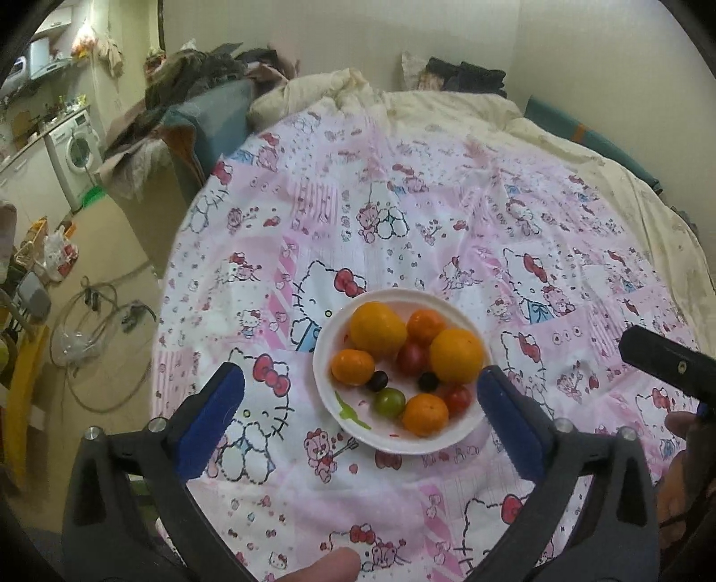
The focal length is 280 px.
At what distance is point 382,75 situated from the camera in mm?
1207

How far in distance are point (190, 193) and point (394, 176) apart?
1.318ft

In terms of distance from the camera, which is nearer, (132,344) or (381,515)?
(381,515)

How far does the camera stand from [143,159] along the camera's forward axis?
1.556 feet

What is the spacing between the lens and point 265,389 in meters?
0.243

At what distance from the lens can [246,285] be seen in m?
0.318

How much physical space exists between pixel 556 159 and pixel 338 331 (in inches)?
40.19

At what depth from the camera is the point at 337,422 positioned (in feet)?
0.796

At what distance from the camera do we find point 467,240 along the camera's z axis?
0.426 m

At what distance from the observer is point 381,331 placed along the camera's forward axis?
275mm

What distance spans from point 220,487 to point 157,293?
991mm

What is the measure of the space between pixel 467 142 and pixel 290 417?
822mm

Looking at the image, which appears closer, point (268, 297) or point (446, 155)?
point (268, 297)

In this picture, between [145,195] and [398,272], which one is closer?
[398,272]

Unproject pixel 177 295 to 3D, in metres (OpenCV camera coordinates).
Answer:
(-0.254, 0.012, 0.324)

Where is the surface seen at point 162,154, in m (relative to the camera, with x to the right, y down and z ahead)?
(-0.480, -0.323, 0.484)

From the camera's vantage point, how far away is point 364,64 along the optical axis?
3.729 feet

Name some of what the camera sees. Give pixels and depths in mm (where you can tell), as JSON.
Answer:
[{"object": "white bowl", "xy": [393, 293], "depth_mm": 337}, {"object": "cream duvet", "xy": [448, 108], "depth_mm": 1005}, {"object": "pink cartoon-cat bedcover", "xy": [448, 215], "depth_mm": 472}, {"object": "washing machine", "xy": [76, 147]}]
